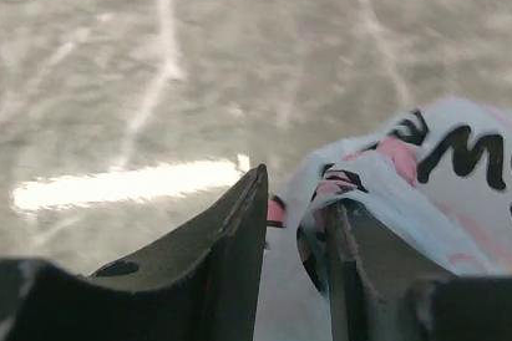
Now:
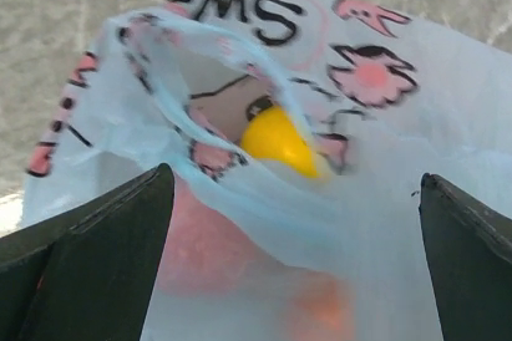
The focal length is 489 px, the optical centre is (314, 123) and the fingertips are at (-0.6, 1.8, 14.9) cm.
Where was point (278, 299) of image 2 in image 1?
out of view
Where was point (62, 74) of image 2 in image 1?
[257, 149]
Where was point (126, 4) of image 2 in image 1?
[348, 73]
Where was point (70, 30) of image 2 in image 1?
[275, 97]
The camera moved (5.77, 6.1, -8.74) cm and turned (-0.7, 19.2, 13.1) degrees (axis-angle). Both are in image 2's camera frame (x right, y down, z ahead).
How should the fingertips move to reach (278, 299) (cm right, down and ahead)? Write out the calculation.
In image 1: out of view, so can't triangulate
Depth ~ 31.0 cm
Right of the camera = (x - centre x) * depth / focal length = (278 - 314) * 31.0 / 489 = -2.3 cm
Down from the camera = (y - centre y) * depth / focal length = (299 - 123) * 31.0 / 489 = 11.2 cm
From the fingertips = (right, down, depth) - fingertips = (-2.3, 11.2, 31.0) - (-0.6, 1.8, 14.9) = (-1.7, 9.4, 16.1) cm
Between the fingers? no
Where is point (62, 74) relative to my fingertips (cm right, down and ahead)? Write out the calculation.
In image 1: (257, 149)
Lens distortion: small
With the camera's turn undone = (257, 149) rotated by (0.7, -19.2, -13.1) degrees = (87, 179)
Parallax in y = 179 - 74 = 105 px
Pixels from centre = 179 - 123 = 56 px
Depth = (focal length * move down - pixels from centre * move ahead) / parallax = (489 * 6.1 - 56 * (-8.74)) / 105 = (2982.9 - (-489.44)) / 105 = 3472.34 / 105 = 33.1 cm
Right of the camera = (x - centre x) * depth / focal length = (62 - 314) * 33.1 / 489 = -17.1 cm
Down from the camera = (y - centre y) * depth / focal length = (74 - 123) * 33.1 / 489 = -3.3 cm
From the fingertips = (right, down, depth) - fingertips = (-17.1, -3.3, 33.1) - (-0.6, 1.8, 14.9) = (-16.5, -5.1, 18.2) cm
Between the fingers? no
